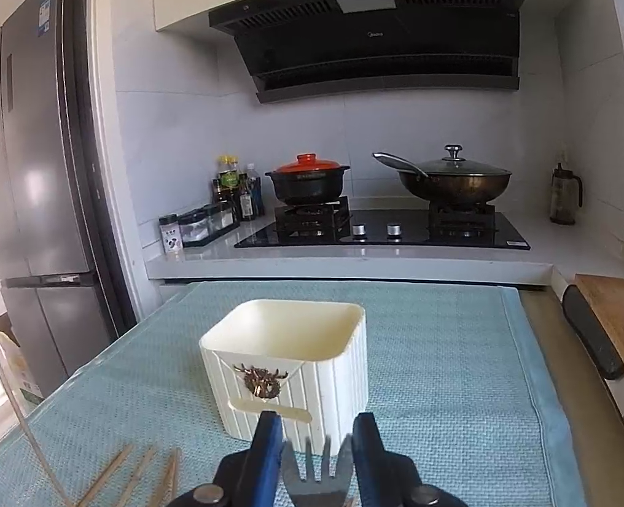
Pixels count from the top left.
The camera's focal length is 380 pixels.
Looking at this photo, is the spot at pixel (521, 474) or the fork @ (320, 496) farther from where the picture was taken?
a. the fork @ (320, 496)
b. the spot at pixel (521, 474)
b. the spot at pixel (521, 474)
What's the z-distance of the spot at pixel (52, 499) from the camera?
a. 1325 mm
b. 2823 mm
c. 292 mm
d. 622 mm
c. 292 mm
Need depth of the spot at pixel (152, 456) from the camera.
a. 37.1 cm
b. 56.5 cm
a. 37.1 cm
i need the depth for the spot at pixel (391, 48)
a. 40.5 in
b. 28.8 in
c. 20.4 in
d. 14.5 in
a. 40.5 in
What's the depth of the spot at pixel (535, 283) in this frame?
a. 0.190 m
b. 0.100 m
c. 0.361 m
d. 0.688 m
d. 0.688 m
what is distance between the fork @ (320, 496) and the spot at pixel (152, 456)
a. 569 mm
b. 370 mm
b. 370 mm
